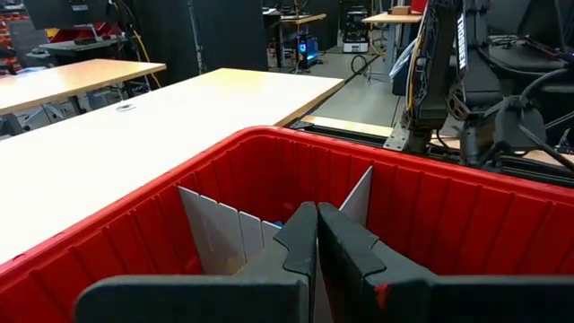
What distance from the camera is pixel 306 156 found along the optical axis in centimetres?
45.0

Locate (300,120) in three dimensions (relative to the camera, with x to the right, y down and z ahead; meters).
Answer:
(0.035, -0.148, 0.994)

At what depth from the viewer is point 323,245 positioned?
0.294ft

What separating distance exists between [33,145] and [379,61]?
4962 millimetres

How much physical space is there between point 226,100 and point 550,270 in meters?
1.033

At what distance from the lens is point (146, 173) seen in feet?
2.267

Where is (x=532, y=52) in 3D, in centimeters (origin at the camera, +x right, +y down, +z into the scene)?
(92.8, -42.7, 109.9)

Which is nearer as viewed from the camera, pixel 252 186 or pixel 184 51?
pixel 252 186

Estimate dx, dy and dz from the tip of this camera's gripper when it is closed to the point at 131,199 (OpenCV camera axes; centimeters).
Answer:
(-18.7, 2.0, 21.3)

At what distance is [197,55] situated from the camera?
11.002 ft

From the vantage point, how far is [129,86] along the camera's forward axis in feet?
9.409

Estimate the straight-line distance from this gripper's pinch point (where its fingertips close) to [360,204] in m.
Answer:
0.294

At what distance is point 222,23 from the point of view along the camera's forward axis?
318.8 cm

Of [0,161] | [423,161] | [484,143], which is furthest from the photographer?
[0,161]

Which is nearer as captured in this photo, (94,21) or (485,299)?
(485,299)

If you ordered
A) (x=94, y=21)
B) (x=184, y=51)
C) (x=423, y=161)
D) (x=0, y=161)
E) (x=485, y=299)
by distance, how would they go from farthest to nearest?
1. (x=184, y=51)
2. (x=94, y=21)
3. (x=0, y=161)
4. (x=423, y=161)
5. (x=485, y=299)

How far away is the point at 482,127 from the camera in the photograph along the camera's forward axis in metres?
0.438

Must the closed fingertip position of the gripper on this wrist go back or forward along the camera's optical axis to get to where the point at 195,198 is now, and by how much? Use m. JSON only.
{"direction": "forward", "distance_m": 0.243}

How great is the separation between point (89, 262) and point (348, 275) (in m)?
0.321

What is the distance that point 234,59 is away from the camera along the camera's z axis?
333.7cm

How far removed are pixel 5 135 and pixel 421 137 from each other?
2701mm

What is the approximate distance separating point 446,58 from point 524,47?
87.2 cm

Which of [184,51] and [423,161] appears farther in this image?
[184,51]

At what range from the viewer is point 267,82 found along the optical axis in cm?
128.9

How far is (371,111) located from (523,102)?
2.908 metres

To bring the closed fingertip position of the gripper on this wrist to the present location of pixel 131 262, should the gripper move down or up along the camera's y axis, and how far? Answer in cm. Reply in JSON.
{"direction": "down", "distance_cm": 9.3}

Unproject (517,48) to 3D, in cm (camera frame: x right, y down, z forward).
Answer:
(92.0, -46.4, 115.8)
